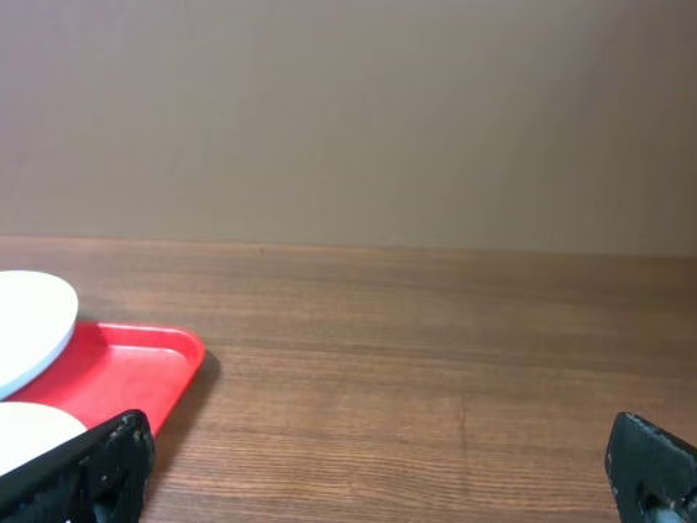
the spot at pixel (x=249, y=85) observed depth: 54.4 centimeters.
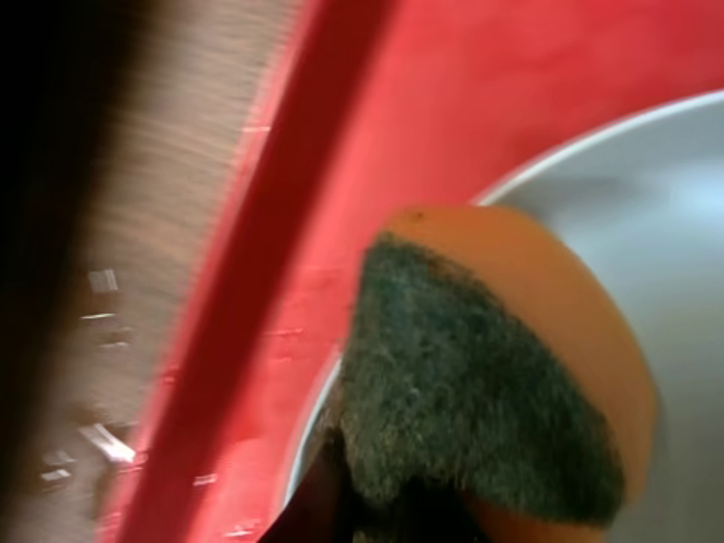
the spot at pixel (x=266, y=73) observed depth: 11.8 centimeters.
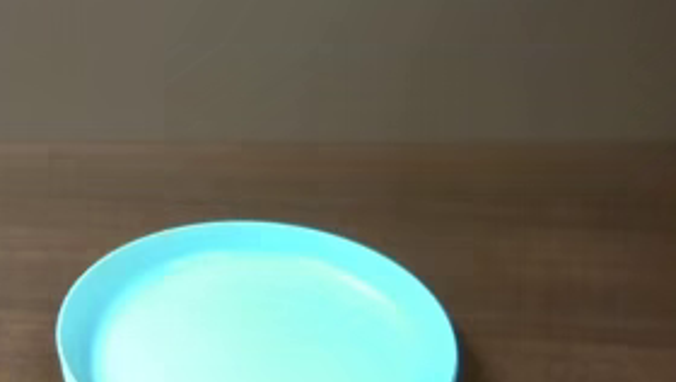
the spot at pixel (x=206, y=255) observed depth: 43.0 centimeters.
